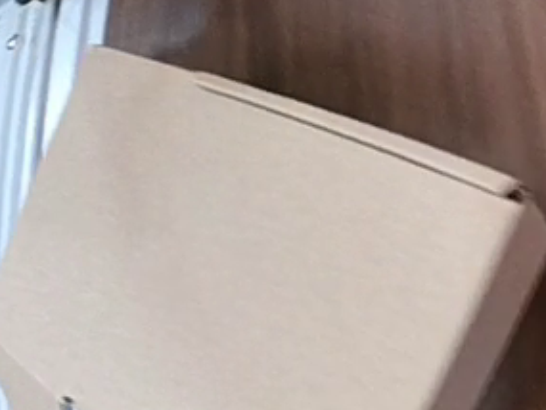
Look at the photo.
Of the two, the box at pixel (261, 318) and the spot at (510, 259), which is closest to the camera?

spot at (510, 259)

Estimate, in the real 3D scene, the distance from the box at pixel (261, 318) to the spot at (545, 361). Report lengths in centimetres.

8.5

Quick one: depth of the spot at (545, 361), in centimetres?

17.5

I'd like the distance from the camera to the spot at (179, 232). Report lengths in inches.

7.2

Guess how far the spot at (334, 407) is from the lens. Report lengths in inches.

5.6

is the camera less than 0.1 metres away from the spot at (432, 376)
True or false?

False.

